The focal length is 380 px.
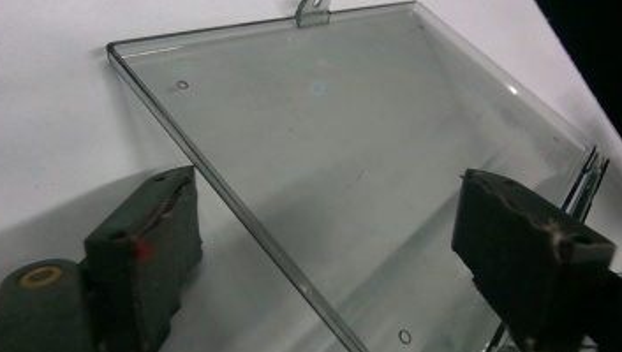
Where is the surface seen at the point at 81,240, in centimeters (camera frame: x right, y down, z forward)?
(-5.5, 1.5, 8.8)

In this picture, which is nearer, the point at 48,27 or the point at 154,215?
the point at 154,215

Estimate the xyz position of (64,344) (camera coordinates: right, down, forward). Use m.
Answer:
(-0.029, 0.020, 0.043)

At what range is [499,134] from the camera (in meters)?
0.236

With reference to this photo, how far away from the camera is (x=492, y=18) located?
30.7 centimetres

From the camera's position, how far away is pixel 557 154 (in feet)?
0.920

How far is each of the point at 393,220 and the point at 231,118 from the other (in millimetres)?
75

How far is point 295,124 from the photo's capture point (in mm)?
142

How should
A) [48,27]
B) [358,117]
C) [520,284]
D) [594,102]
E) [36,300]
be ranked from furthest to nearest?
[594,102] > [358,117] > [48,27] > [520,284] > [36,300]

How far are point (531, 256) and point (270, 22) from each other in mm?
126

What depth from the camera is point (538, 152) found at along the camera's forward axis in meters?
0.261

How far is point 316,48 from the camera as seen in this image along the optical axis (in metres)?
0.165

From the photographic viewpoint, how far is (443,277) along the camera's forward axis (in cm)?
15.3

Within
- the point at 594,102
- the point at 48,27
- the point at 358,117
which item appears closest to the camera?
the point at 48,27

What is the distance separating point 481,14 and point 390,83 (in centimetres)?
16.1

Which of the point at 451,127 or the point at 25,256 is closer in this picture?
the point at 25,256

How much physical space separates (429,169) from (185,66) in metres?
0.115

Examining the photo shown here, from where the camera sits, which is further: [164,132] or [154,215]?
[164,132]

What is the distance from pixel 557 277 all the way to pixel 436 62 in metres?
0.181

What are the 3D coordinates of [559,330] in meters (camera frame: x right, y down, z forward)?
(0.044, 0.027, 0.069)

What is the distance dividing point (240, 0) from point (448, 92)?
12.8cm

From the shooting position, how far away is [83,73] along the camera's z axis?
0.337 ft

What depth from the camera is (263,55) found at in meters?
0.145
